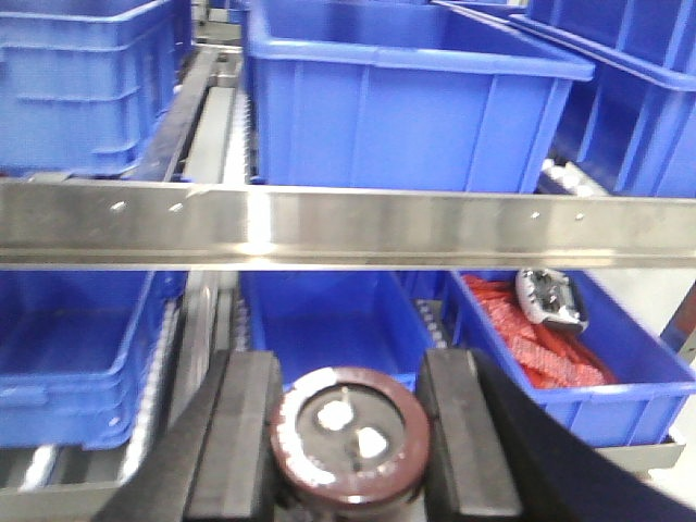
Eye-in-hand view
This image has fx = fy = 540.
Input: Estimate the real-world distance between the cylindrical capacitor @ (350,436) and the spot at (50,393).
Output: 91.2 cm
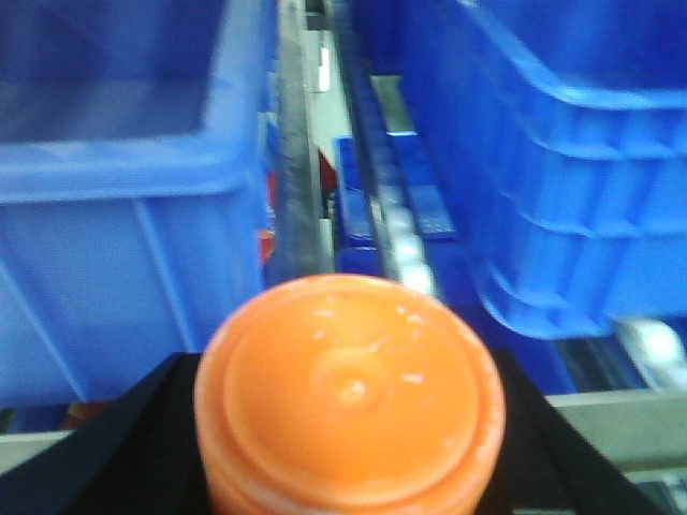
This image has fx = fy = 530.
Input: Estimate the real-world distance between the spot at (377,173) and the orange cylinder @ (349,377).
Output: 41.8 cm
